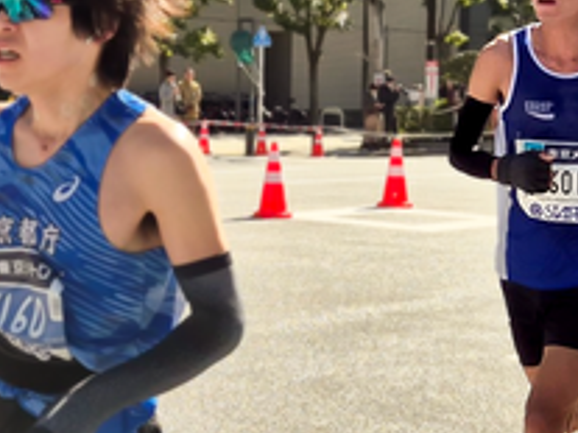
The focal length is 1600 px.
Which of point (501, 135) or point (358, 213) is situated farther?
point (358, 213)

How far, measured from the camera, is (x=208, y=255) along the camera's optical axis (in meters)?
2.89

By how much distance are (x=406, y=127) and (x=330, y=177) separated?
1296 cm

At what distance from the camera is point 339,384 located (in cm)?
900

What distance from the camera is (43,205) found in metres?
3.02

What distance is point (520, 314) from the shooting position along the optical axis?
16.3 feet

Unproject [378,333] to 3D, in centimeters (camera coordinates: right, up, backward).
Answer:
(59, -78, -1065)

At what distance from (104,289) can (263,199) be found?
15495 millimetres

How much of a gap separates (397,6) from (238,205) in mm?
38517

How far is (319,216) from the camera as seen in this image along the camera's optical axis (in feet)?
60.7

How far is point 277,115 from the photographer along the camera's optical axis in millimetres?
48214

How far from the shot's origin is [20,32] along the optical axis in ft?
9.89

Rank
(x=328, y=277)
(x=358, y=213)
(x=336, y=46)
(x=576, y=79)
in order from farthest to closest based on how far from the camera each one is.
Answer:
(x=336, y=46) → (x=358, y=213) → (x=328, y=277) → (x=576, y=79)

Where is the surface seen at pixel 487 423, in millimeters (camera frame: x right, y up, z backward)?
(989, -1038, -7970)

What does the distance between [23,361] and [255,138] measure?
2976 cm

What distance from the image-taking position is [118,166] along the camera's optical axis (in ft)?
9.69

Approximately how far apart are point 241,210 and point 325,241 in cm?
335

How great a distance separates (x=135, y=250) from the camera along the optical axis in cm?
299

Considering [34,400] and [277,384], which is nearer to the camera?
[34,400]

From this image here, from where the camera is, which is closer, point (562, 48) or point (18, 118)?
point (18, 118)

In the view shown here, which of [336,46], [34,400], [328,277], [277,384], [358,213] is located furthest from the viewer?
[336,46]

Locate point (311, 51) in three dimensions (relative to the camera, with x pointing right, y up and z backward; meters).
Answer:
(0.67, 4.83, -47.38)

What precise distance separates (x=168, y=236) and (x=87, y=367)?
32 cm
